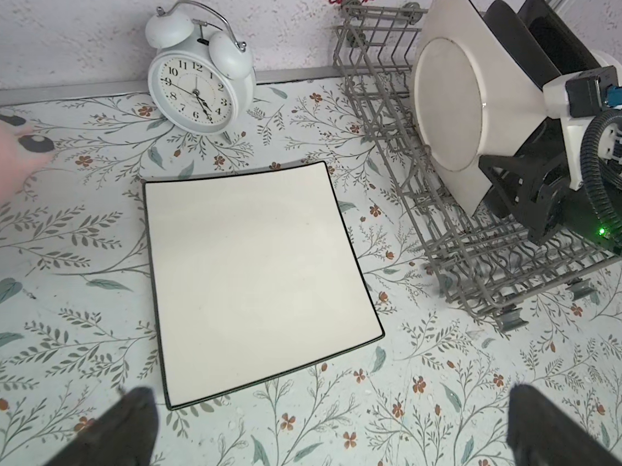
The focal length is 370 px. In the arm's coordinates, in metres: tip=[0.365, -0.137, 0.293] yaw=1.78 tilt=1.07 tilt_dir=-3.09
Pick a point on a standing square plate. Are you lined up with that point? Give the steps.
Standing square plate: at (464, 109)
Going straight down, the gripper lands at: (242, 445)
Offset right in the image ≈ 0.204 m
Offset up in the image ≈ 0.309 m
Image right, in the arm's axes = (cos(yaw), sin(yaw)) = (cos(1.78), sin(1.78)) = (-0.208, 0.978)
Image up, in the arm's axes = (-sin(yaw), cos(yaw)) = (-0.978, -0.208)
Move = offset right * image right + offset up * image up = 0.204 * (-0.208, 0.978) + 0.309 * (-0.978, -0.208) = (-0.345, 0.135) m
Target = tip + move = (0.365, -0.137) + (-0.345, 0.135) = (0.020, -0.002) m
Distance to move = sqrt((-0.345)^2 + 0.135^2) = 0.370 m
Lined up (within 0.02 m)? 0.370 >= 0.02, so no
